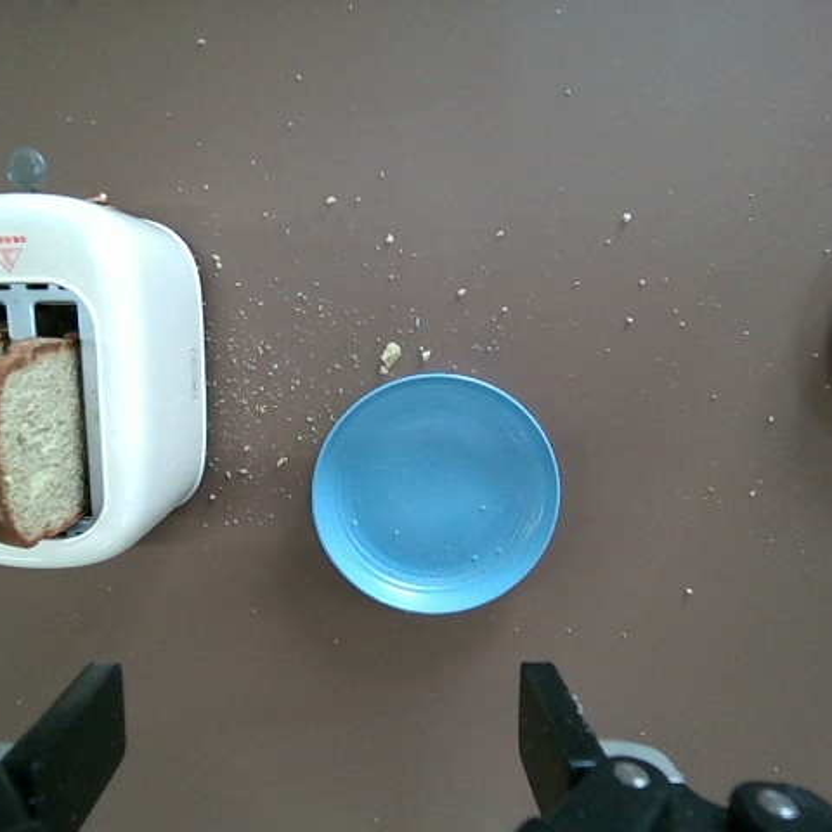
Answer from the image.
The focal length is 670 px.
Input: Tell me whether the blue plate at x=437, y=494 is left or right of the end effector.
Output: Pretty sure it's right.
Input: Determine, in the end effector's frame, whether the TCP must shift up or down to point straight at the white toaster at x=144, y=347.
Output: Move up.
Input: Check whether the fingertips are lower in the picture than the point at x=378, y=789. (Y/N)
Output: N.
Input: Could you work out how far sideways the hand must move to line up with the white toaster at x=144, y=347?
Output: Best guess: 0.12 m left.
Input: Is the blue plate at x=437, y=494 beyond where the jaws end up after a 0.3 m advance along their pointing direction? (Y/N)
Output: Y.
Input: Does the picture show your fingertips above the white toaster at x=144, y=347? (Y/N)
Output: N.
